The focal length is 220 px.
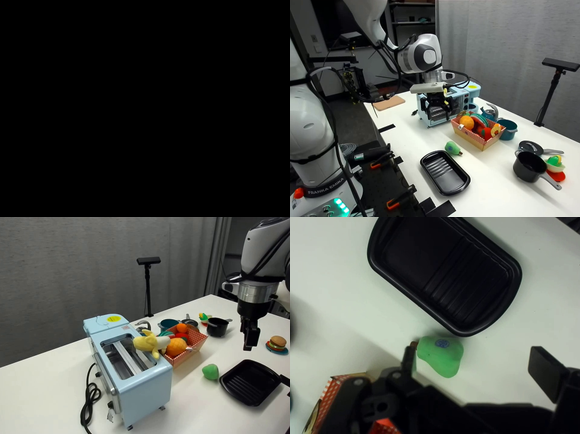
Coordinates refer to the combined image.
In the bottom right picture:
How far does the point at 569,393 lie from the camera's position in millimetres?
96

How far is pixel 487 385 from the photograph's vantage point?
0.422 meters

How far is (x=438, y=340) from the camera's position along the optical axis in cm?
38.1

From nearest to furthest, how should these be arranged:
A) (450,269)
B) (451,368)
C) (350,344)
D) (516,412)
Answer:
(516,412), (451,368), (450,269), (350,344)

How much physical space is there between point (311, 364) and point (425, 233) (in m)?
0.360

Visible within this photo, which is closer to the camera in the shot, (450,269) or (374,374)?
(450,269)

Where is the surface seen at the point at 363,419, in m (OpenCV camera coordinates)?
(-0.033, 0.044, 0.102)

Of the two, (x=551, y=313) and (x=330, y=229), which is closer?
(x=551, y=313)

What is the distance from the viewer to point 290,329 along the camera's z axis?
46.0cm

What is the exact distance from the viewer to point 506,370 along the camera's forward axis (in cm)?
41.2

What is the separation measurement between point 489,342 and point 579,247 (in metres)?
0.210

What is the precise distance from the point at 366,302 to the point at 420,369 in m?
0.169

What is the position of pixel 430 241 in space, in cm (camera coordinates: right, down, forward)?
(-0.9, -14.8, 39.1)

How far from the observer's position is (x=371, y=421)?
11.4 cm

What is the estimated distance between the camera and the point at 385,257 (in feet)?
1.334

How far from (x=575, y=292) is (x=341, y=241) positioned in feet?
1.392

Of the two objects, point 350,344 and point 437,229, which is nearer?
point 437,229

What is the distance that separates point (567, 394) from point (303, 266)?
1.593 feet

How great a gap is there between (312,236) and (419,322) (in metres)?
0.264

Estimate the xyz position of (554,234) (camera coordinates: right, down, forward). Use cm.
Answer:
(19.3, -14.8, 36.5)

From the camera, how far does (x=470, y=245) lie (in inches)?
15.01

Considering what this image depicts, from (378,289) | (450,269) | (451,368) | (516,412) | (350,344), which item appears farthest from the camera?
(350,344)

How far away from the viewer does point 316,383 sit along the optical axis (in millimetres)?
476
